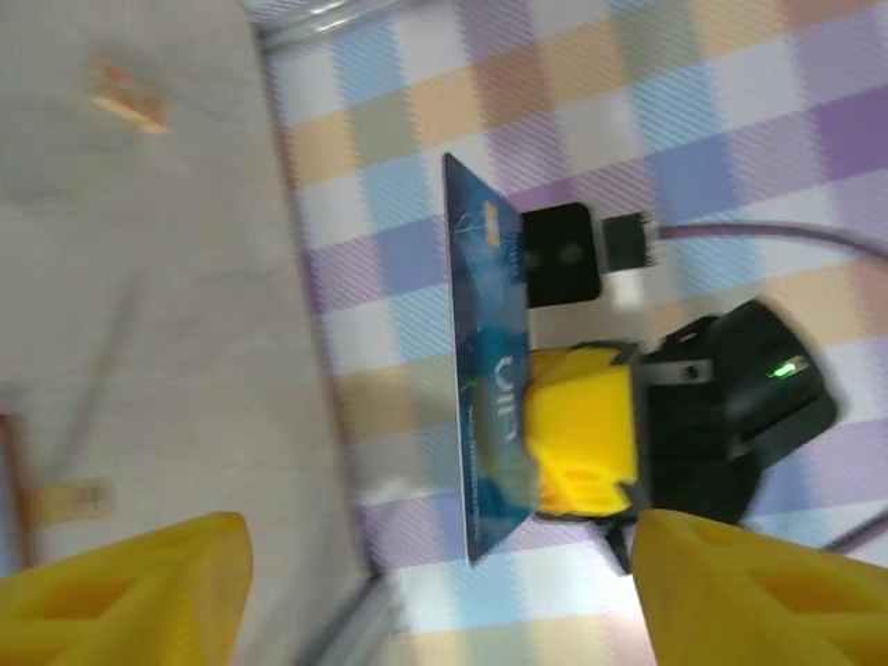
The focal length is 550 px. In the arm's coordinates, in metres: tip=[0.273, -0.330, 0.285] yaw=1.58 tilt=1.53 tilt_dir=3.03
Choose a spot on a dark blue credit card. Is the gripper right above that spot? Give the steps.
Dark blue credit card: pixel (484, 360)
Where the gripper would land: left of the image
Gap right in the image ≈ -0.001 m
Gap up in the image ≈ 0.045 m
Image right, in the arm's axes = (cos(yaw), sin(yaw)) = (cos(1.58), sin(1.58)) = (-0.009, 1.000)
Image up, in the arm's axes = (-sin(yaw), cos(yaw)) = (-1.000, -0.009)
Move = gap right × image right + gap up × image up = -0.001 × (-0.009, 1.000) + 0.045 × (-1.000, -0.009) = (-0.045, -0.001) m
Target = tip + move = (0.273, -0.330) + (-0.045, -0.001) = (0.228, -0.331) m
Distance to move = √((-0.045)² + (-0.001)²) = 0.045 m
Lined up (within 0.02 m)? 0.045 ≥ 0.02, so no
